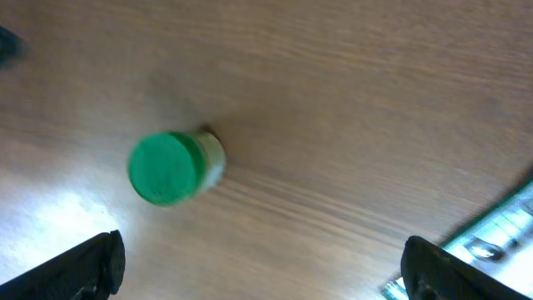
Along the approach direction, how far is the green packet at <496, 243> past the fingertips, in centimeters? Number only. 13.3
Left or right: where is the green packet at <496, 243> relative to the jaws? right
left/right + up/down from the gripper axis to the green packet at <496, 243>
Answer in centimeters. right by 22.1 and down by 12.0
